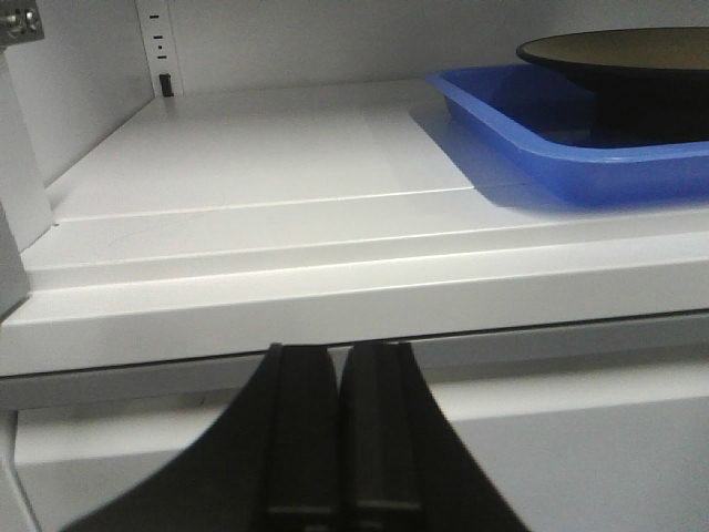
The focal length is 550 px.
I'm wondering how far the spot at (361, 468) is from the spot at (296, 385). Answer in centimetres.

2.4 cm

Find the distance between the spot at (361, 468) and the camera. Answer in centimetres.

7.4 cm

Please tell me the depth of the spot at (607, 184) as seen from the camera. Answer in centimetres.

23.5 cm

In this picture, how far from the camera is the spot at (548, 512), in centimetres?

26.7 cm

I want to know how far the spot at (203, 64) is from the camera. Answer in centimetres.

61.1 cm

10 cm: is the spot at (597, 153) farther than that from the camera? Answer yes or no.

yes

